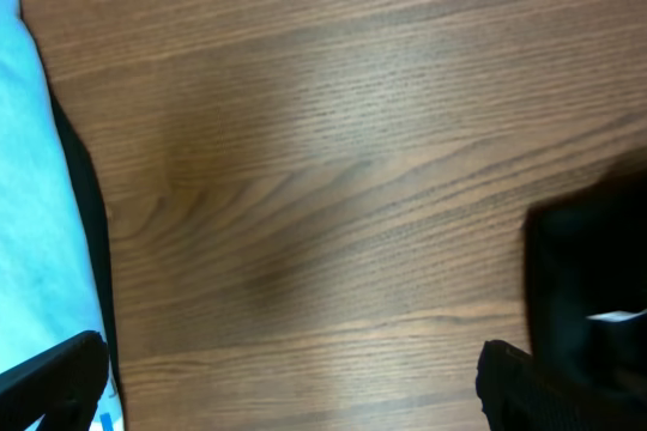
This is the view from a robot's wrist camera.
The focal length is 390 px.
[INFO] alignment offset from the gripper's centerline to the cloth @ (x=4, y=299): 20.4 centimeters to the left and 10.0 centimeters down
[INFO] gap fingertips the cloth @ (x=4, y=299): 27.0 centimeters
